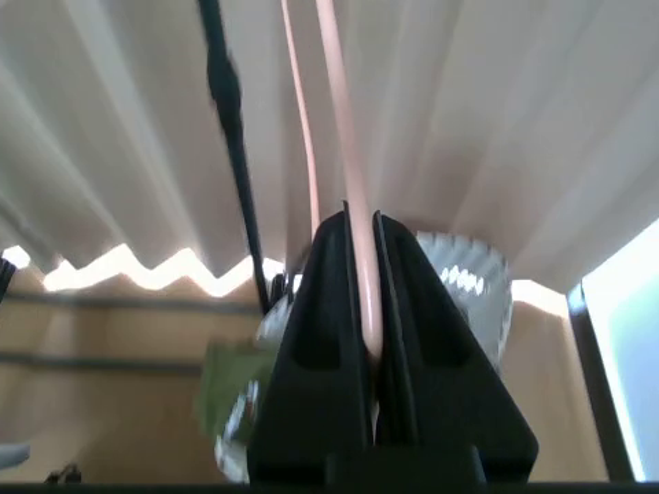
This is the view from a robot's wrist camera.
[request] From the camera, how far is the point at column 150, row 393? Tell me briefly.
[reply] 103.8 cm, roughly.
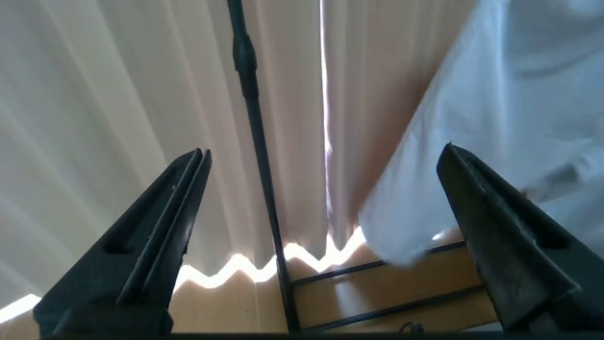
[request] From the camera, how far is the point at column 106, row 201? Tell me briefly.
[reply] 84.5 cm, roughly.
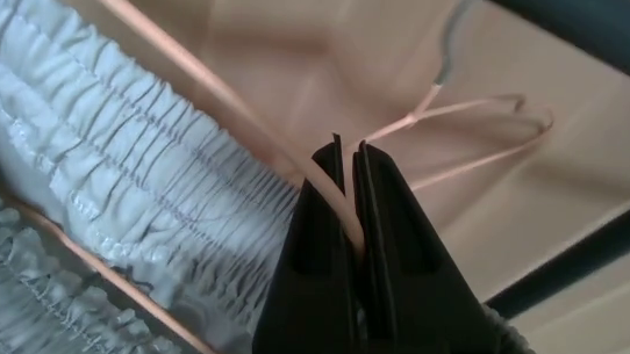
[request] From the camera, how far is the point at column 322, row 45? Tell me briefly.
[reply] 34.6 cm, roughly.
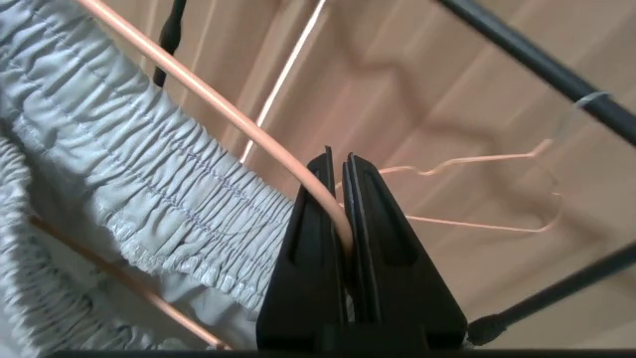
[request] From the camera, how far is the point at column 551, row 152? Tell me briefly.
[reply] 52.7 cm, roughly.
